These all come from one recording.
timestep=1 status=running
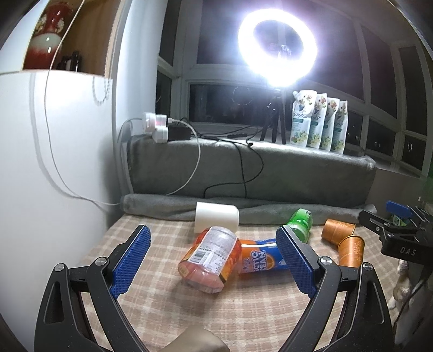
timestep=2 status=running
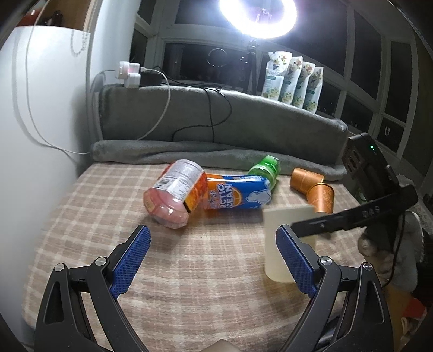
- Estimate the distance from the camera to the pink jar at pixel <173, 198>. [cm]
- 21.4 centimeters.
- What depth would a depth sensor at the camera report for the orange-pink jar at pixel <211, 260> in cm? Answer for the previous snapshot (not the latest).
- 21.4 centimeters.
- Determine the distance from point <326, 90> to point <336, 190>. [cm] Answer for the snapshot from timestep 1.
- 98.9 centimeters.
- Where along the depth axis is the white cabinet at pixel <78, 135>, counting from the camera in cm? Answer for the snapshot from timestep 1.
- 27.5 centimeters.
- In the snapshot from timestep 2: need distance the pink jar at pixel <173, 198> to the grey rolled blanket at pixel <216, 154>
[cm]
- 23.4 centimeters.
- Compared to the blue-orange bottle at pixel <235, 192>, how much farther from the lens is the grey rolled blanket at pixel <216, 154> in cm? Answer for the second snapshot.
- 14.3 centimeters.
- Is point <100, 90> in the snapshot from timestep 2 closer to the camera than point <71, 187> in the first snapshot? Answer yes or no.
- No.
